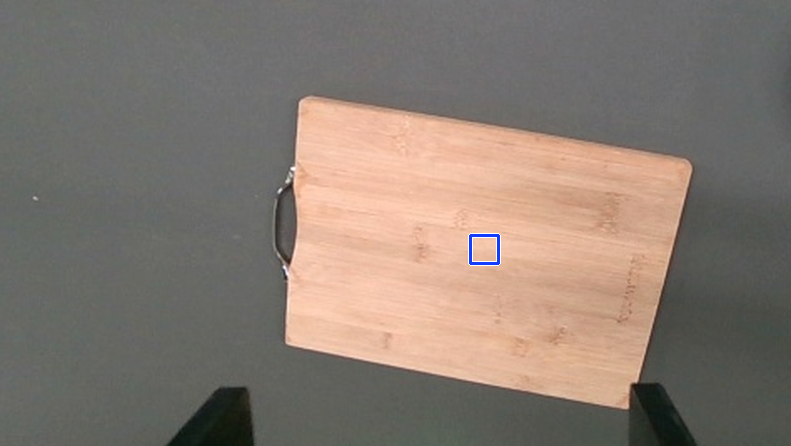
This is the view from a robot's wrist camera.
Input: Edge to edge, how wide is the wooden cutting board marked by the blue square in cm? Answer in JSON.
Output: {"value_cm": 32.8}
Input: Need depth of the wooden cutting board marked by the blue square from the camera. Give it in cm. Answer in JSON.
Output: {"value_cm": 56.5}
